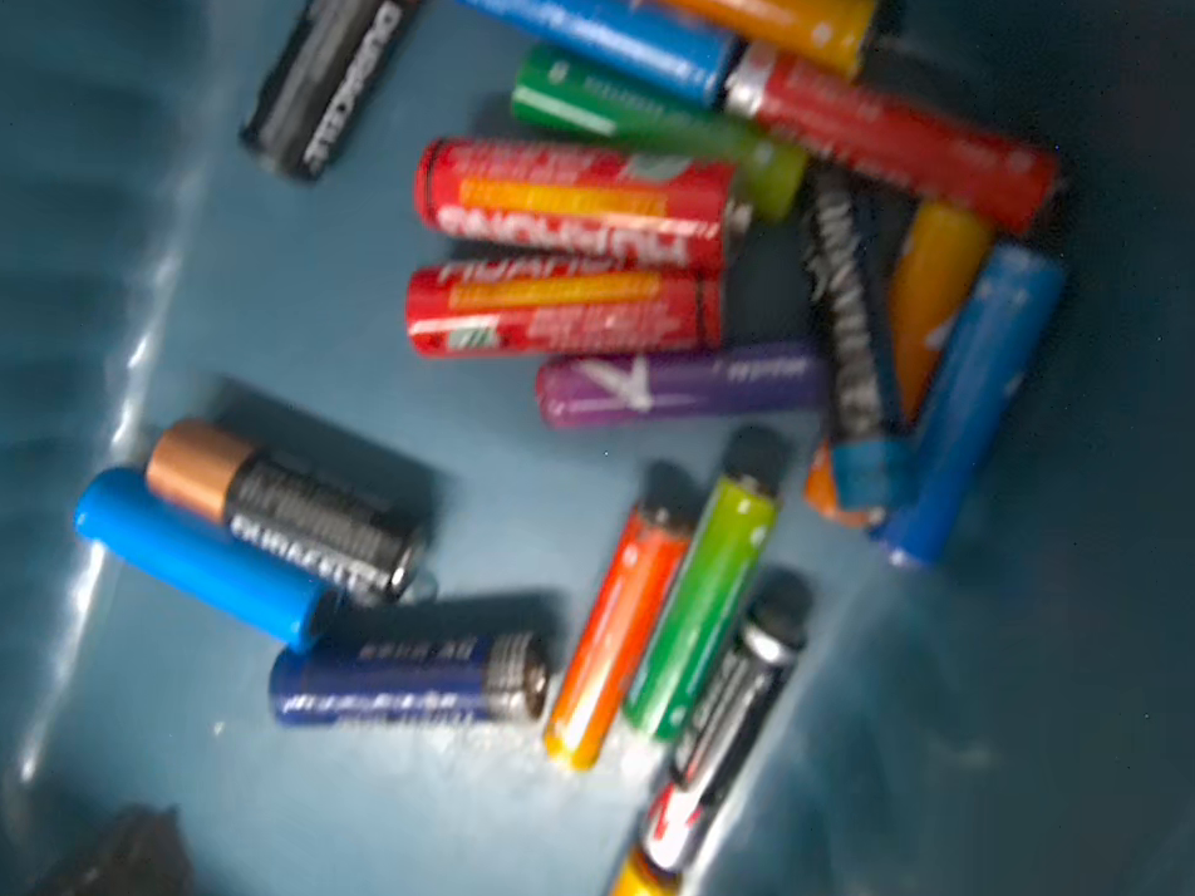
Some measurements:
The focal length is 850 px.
### What's the physical length of the batteries at column 578, row 241? Measure in cm. Reply in plain English.
A ruler laid along the batteries at column 578, row 241 would read about 5.0 cm.

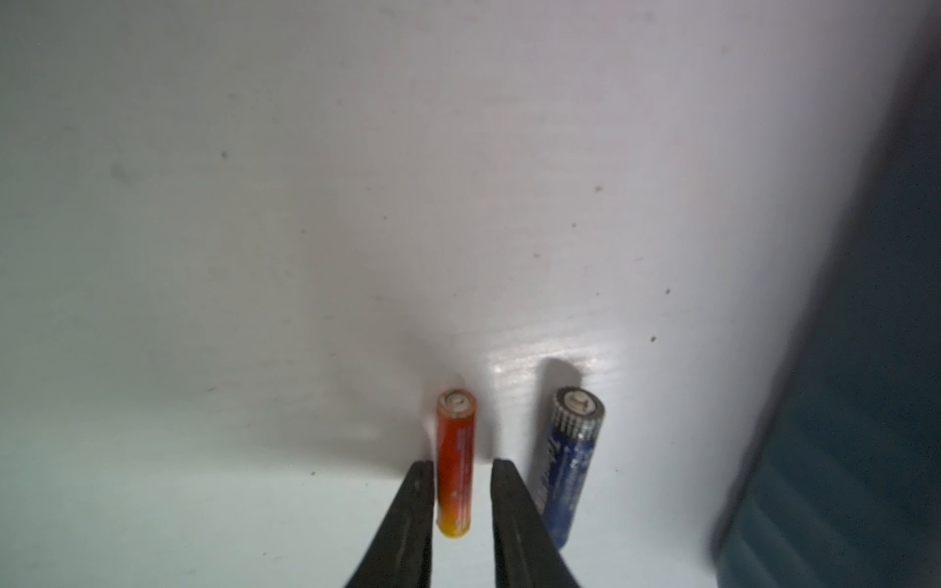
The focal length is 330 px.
### What's the physical length of the orange-red battery at column 456, row 458? Measure in cm. Reply in plain English.
A ruler laid along the orange-red battery at column 456, row 458 would read about 4.4 cm.

